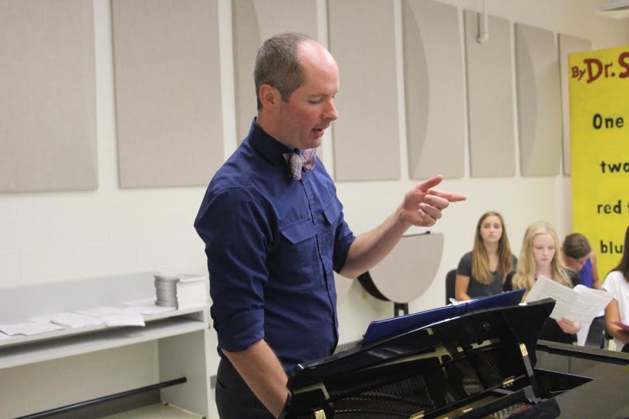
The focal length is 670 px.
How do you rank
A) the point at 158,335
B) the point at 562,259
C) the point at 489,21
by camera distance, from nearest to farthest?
the point at 158,335, the point at 562,259, the point at 489,21

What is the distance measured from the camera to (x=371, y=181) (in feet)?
17.4

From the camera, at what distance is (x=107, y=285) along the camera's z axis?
3.71m

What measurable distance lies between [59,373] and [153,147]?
1.37 metres

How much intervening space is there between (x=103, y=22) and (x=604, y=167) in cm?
480

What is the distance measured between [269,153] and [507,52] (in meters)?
5.50

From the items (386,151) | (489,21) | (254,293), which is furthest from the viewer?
(489,21)

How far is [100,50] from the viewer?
3.79 meters

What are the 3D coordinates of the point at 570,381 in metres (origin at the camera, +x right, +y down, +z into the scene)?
(0.63, 0.43, 1.65)

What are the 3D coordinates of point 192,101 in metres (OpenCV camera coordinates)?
(-0.76, -0.67, 4.16)

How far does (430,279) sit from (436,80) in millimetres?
1743

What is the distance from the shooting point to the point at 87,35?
146 inches

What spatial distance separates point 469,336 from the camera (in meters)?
1.55

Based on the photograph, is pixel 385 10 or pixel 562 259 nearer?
pixel 562 259

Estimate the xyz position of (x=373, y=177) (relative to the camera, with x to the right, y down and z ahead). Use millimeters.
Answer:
(466, -257, 5277)

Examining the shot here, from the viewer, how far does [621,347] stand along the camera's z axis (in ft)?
10.7

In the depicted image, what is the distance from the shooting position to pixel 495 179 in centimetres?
648

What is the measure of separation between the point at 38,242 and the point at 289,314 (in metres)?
2.30

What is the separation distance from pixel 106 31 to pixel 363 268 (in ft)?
8.35

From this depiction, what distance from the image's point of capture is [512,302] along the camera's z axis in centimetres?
158

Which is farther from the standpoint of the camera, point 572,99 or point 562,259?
point 572,99

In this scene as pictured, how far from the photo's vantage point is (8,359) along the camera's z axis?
119 inches

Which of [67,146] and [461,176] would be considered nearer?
[67,146]
